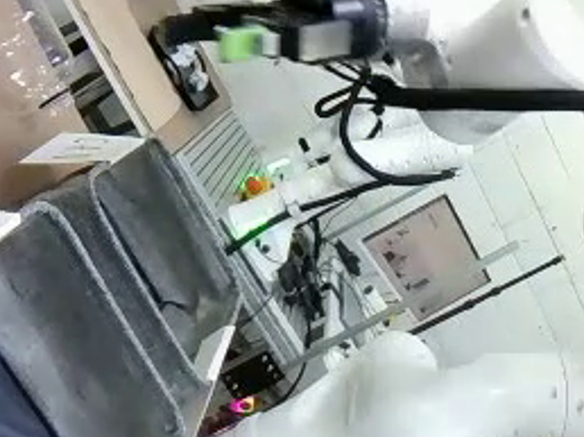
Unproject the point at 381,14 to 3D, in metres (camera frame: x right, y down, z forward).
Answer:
(0.071, -0.170, 0.665)

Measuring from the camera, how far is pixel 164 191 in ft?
3.155

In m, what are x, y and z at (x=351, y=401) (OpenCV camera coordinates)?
(0.066, 0.204, 0.897)

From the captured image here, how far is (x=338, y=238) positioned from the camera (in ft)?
10.020

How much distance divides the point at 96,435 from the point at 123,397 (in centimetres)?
4.0

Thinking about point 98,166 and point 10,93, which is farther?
point 10,93

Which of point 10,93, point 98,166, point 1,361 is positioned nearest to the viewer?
point 1,361

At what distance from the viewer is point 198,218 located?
97.7cm

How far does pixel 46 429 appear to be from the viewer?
0.626 m

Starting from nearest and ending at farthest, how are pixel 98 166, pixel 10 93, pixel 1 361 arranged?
pixel 1 361
pixel 98 166
pixel 10 93

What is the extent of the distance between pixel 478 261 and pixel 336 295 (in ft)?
2.224

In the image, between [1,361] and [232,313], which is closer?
[1,361]

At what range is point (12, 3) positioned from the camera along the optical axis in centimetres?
98.3

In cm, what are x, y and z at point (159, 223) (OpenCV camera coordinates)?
(-15.9, 0.4, 97.5)

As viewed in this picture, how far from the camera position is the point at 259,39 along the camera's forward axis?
1.978 feet

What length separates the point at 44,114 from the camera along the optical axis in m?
0.927

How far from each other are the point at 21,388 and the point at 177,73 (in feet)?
5.984

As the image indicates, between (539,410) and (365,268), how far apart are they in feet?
7.442

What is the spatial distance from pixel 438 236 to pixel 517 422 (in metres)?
2.232

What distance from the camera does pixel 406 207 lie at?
302.6cm

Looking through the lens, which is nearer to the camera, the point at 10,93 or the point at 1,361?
the point at 1,361

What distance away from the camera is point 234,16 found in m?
0.609

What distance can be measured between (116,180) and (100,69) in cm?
103.4
